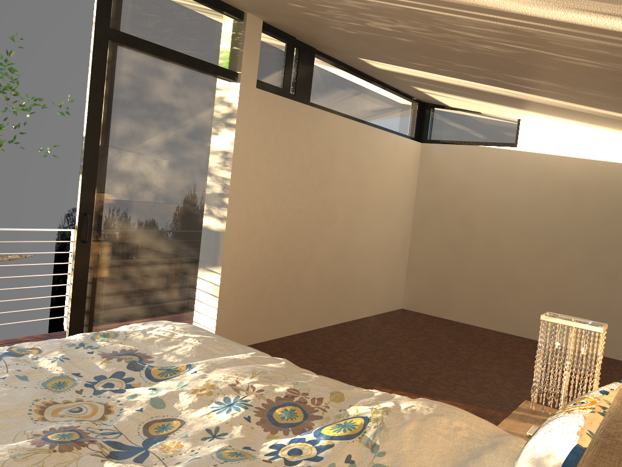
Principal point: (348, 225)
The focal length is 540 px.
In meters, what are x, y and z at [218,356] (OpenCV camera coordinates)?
(-0.51, 0.51, 2.10)

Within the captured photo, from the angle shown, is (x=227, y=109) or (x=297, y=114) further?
(x=297, y=114)

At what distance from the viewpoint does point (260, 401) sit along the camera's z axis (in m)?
1.61

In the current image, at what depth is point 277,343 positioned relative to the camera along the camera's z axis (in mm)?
4381

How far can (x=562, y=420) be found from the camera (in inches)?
47.9

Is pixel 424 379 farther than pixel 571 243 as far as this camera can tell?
No

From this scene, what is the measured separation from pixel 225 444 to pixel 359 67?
4.23 m

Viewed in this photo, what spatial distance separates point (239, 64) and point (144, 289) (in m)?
1.70

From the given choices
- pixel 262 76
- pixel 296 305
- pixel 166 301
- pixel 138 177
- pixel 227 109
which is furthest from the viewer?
pixel 296 305

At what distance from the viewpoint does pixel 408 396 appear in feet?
11.6

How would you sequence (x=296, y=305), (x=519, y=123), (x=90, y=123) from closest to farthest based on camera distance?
(x=90, y=123)
(x=296, y=305)
(x=519, y=123)

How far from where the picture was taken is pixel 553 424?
1.23 meters

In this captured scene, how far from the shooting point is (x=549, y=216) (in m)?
5.51

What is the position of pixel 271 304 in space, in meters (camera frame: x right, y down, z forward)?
(-0.64, 0.65, 4.42)

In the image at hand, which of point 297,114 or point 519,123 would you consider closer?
point 297,114

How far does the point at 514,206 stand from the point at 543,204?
301mm

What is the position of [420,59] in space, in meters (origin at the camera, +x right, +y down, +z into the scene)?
(0.53, -1.21, 3.94)

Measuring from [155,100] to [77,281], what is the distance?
1.17 metres

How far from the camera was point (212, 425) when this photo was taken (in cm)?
146

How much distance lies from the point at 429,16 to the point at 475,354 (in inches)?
120

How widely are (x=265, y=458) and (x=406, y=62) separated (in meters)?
3.47

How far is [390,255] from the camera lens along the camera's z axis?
603 cm

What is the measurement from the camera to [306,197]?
4.63m
